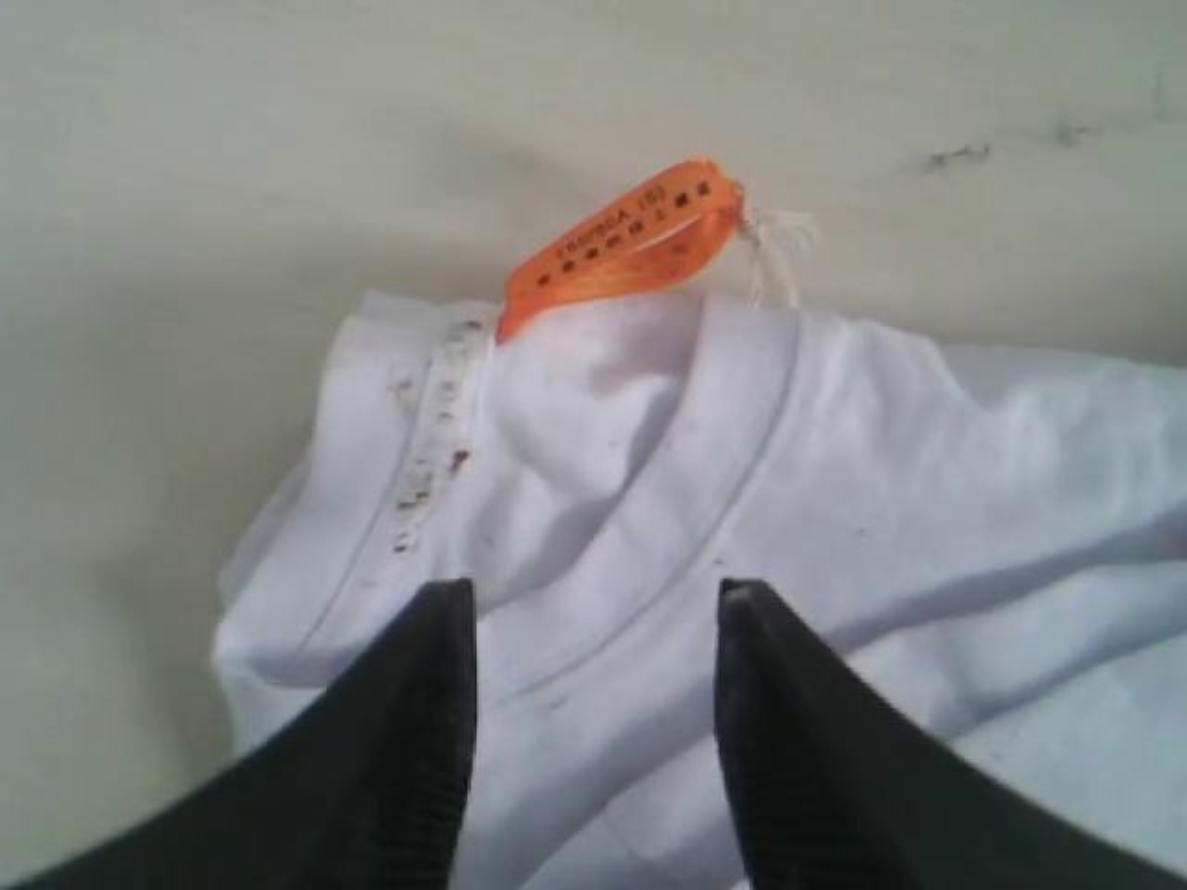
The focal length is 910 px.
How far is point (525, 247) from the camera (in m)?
0.195
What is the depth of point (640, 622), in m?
0.158
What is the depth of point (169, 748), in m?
0.185
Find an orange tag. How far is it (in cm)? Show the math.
Location: (620, 240)
Edge pixels: (505, 300), (744, 195)
Size in the image = √((744 − 505)² + (300 − 195)²) = 261 px
Physical size ≈ 4.4 cm
Depth = focal length × physical size / size in the image = 910 × 4.4 / 261 = 15.3 cm
